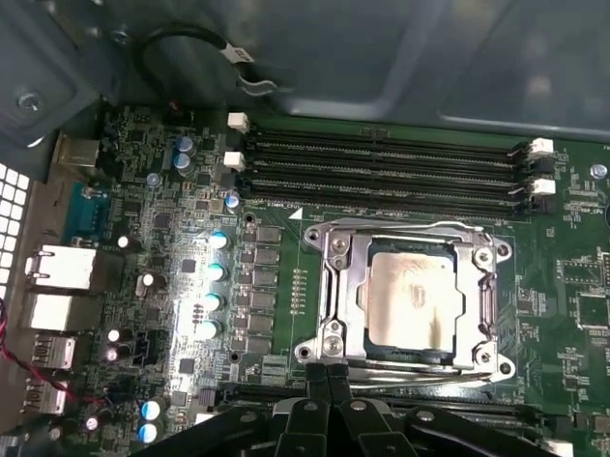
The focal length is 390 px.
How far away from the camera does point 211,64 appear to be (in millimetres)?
166

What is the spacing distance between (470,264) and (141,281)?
154 mm

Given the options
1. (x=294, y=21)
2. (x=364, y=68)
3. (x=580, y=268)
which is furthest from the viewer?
(x=580, y=268)

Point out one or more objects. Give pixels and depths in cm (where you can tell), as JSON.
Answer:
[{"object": "cpu cover", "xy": [410, 234], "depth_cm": 18.6}, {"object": "lever wire", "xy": [420, 368]}]

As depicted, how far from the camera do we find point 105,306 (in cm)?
17.8

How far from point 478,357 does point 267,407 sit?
98 mm

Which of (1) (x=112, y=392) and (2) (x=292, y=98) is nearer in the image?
(1) (x=112, y=392)

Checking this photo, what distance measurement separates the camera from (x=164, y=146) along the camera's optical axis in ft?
0.64

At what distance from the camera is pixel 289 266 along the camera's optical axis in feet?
0.61

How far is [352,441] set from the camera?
98mm

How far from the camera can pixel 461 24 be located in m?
0.13

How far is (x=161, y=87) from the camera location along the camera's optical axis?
180 mm

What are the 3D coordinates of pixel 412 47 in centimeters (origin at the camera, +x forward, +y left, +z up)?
(14.9, -4.2, 7.0)

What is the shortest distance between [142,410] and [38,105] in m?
0.13

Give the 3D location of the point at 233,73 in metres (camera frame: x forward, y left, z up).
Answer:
(0.173, 0.032, 0.070)

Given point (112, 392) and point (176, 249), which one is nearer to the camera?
point (112, 392)

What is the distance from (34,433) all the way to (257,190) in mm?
141

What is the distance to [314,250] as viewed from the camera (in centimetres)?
18.7
